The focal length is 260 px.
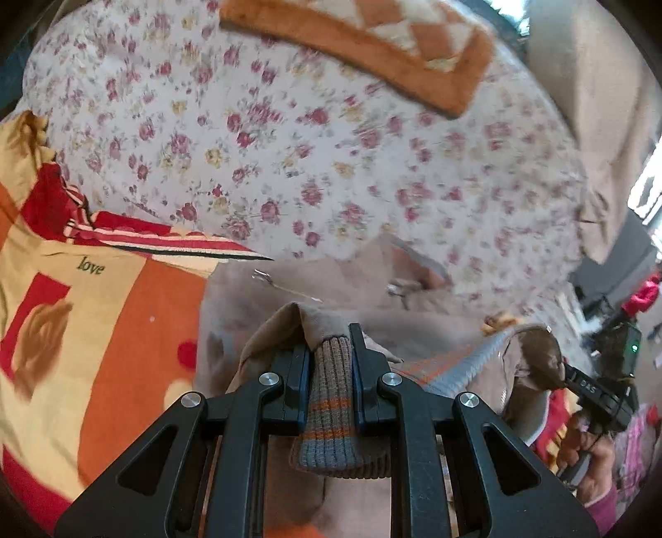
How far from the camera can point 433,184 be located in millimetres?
362

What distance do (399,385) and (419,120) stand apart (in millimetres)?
371

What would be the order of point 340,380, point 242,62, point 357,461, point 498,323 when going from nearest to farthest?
point 357,461 → point 340,380 → point 242,62 → point 498,323

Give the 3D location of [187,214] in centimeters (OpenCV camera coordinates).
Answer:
(-18.8, -7.5, 29.8)

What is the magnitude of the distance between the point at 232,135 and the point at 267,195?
96 millimetres

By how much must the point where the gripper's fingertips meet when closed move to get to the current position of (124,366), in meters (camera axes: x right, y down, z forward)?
(-0.196, 0.058, 0.044)

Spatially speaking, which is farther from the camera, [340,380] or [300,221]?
[300,221]

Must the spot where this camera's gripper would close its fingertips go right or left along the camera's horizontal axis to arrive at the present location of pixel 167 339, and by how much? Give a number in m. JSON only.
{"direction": "left", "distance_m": 0.166}

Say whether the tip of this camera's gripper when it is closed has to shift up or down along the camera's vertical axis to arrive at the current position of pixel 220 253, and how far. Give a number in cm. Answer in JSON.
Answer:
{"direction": "up", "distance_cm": 5.8}

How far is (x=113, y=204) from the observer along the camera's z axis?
26.4 cm

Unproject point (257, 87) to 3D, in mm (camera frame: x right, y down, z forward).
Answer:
(-93, -243, 264)

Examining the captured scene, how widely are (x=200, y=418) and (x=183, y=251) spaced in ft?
0.930

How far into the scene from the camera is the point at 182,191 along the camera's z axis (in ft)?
0.934

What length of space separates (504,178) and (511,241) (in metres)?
0.143

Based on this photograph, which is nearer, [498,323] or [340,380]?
[340,380]

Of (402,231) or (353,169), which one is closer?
(353,169)

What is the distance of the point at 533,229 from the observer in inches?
17.81

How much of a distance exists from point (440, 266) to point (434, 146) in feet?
0.617

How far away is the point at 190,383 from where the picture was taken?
202 mm

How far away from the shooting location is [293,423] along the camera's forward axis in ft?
0.222

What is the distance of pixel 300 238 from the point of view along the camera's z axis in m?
0.340

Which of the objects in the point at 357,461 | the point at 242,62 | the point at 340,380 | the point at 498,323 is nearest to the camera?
the point at 357,461

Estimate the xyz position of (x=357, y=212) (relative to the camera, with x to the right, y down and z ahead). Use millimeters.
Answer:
(40, -81, 343)

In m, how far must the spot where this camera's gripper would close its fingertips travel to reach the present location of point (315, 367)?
0.034

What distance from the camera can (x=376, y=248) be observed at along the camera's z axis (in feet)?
1.142

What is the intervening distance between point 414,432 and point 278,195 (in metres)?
0.307

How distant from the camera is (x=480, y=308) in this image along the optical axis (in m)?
0.472
